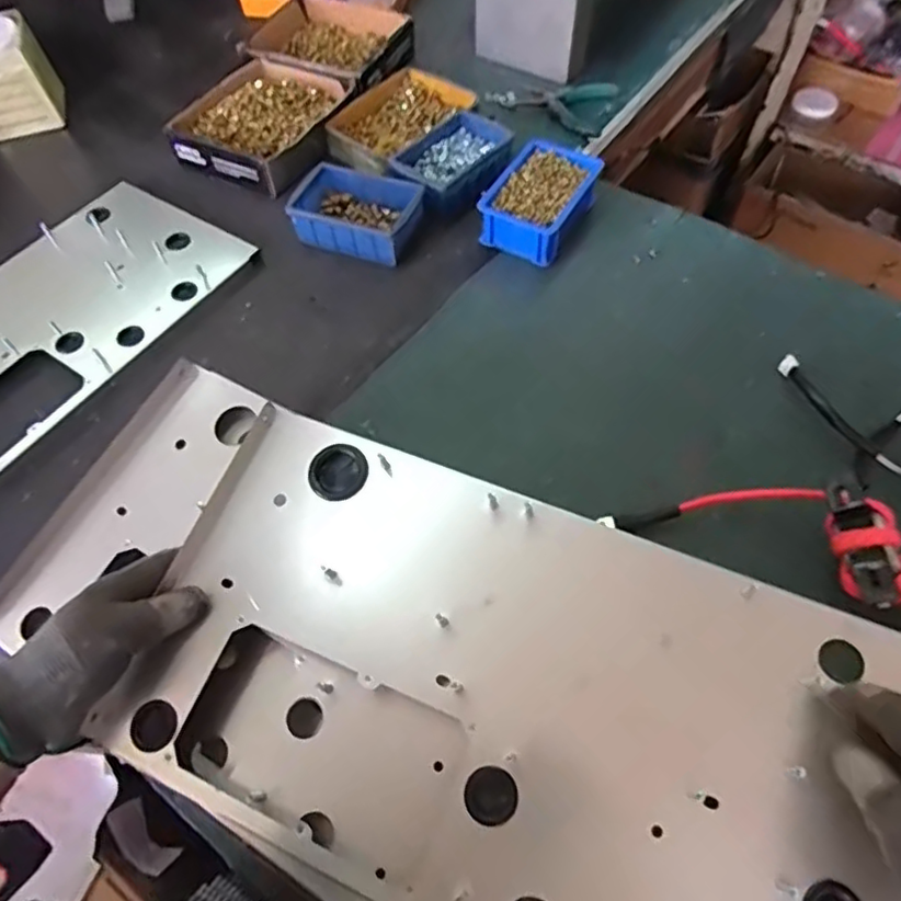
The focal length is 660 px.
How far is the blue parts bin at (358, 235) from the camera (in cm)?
78.9
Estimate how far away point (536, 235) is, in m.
0.771
